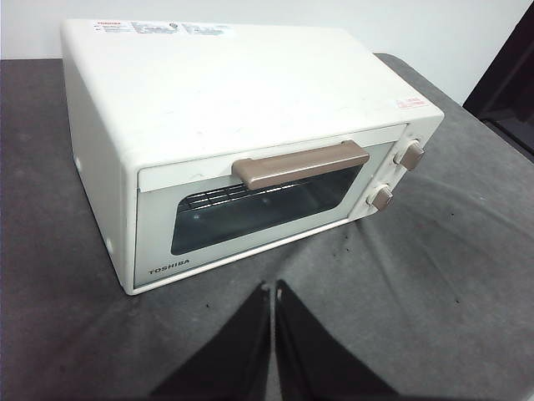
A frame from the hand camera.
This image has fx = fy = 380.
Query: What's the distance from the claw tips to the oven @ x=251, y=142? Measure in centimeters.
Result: 19.5
